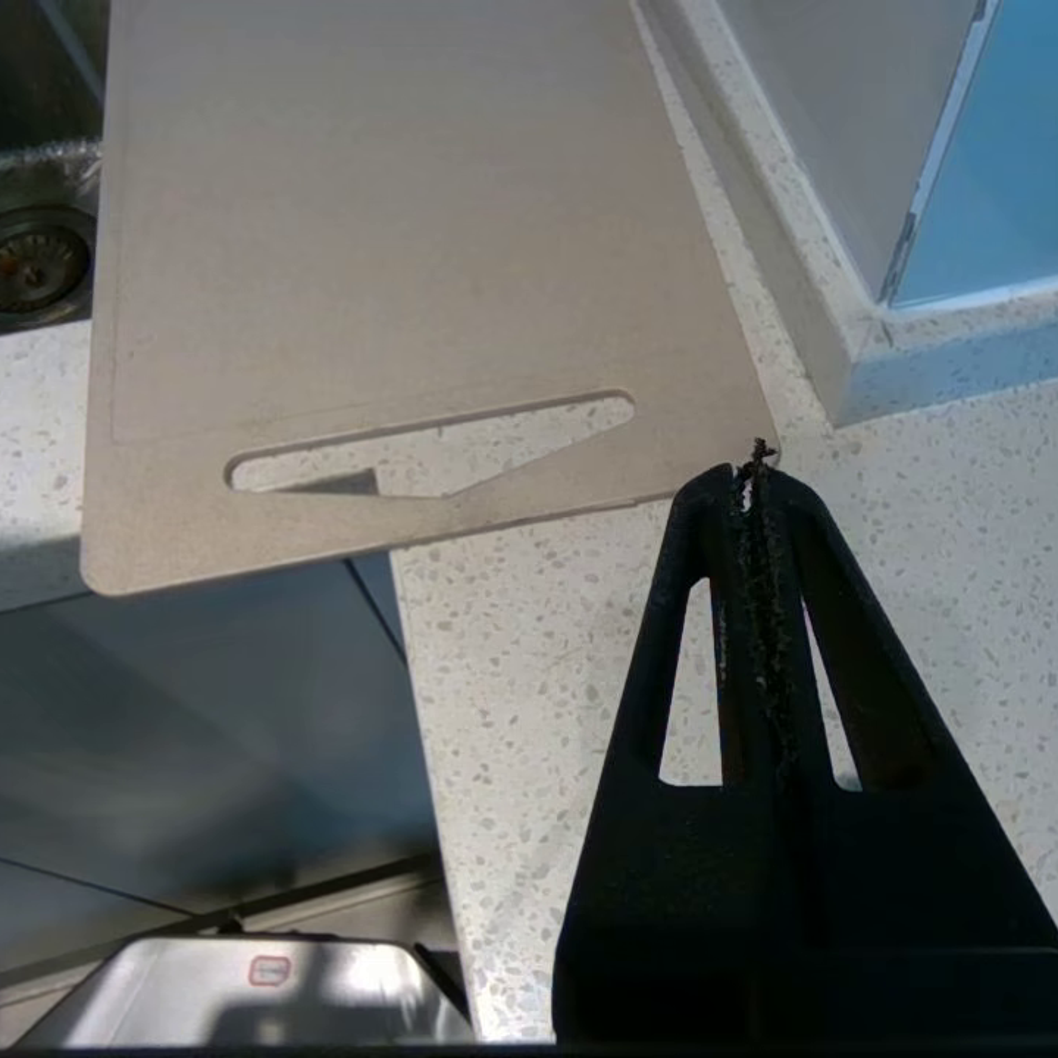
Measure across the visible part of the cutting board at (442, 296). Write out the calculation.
True span ~ 25.7 cm
Endpoints: (96, 296), (728, 296)
Apparent span = 728 - 96 = 632 px
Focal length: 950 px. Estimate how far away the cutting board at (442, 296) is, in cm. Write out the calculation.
Depth = focal length * true span / apparent span = 950 * 25.7 / 632 = 38.6 cm
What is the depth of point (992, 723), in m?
0.31
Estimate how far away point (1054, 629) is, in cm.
32.8
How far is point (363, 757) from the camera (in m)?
0.69
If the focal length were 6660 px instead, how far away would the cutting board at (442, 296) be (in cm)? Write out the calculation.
Depth = focal length * true span / apparent span = 6660 * 25.7 / 632 = 270.8 cm
